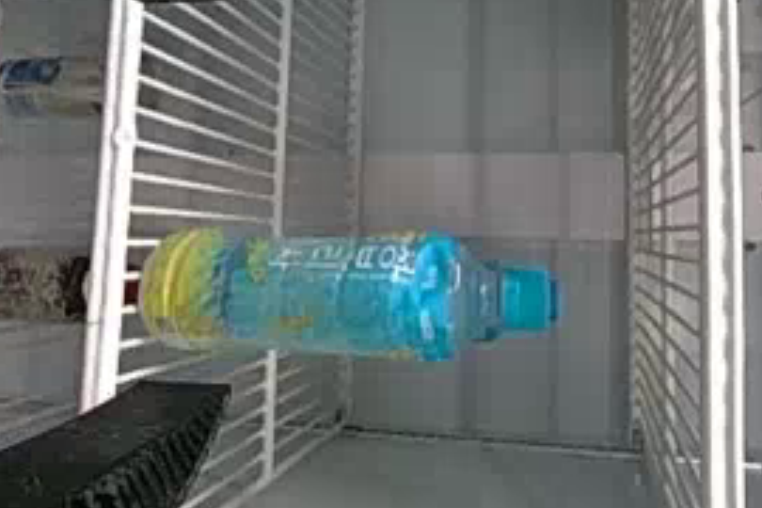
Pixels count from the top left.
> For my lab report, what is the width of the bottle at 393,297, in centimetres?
5.6 cm, roughly.
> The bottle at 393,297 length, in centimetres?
Maybe 20.8 cm.
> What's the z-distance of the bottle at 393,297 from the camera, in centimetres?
It's roughly 28.2 cm from the lens.
